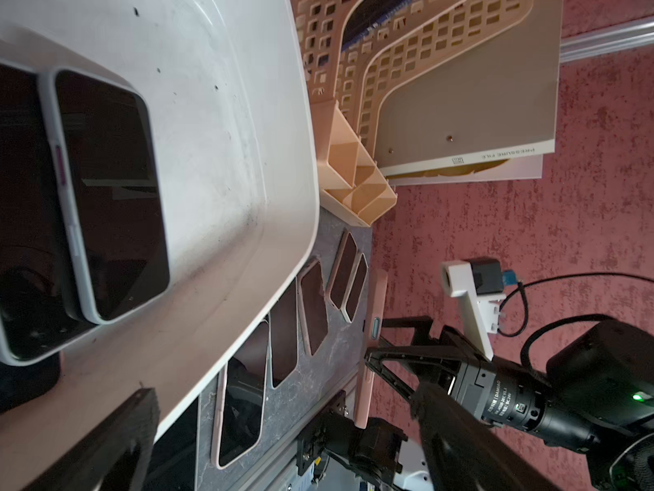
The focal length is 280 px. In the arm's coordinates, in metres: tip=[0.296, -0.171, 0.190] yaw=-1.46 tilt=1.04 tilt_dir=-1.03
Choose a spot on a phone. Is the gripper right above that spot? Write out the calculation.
Phone: at (95, 113)
Going straight down, the gripper lands at: (94, 315)
Error right in the picture: about 0.011 m
Error up in the picture: about 0.119 m
Picture right, in the arm's axes = (cos(yaw), sin(yaw)) = (cos(-1.46), sin(-1.46)) = (0.111, -0.994)
Picture up, in the arm's axes = (-sin(yaw), cos(yaw)) = (0.994, 0.111)
Move = error right * picture right + error up * picture up = 0.011 * (0.111, -0.994) + 0.119 * (0.994, 0.111) = (0.120, 0.002) m
Target = tip + move = (0.296, -0.171) + (0.120, 0.002) = (0.416, -0.169) m
Length of the move = sqrt(0.120^2 + 0.002^2) = 0.120 m
Lined up (within 0.02 m)? 0.120 >= 0.02, so no
